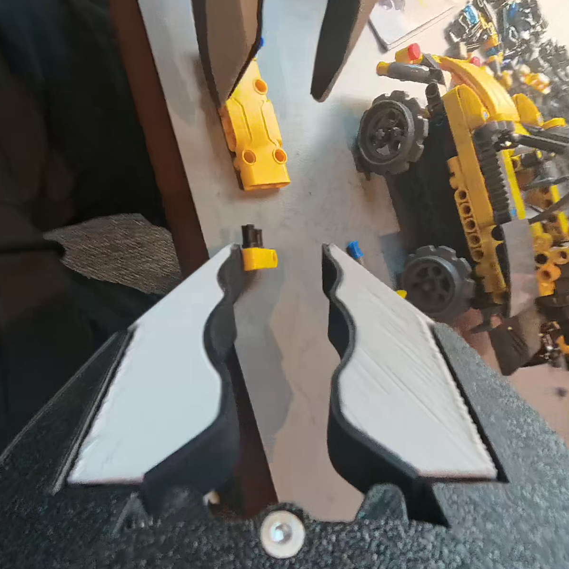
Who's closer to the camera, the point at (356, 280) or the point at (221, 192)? The point at (356, 280).
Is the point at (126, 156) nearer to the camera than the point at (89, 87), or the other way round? The point at (89, 87).
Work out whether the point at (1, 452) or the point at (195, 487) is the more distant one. The point at (1, 452).
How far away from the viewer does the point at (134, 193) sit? About 33.7 centimetres.
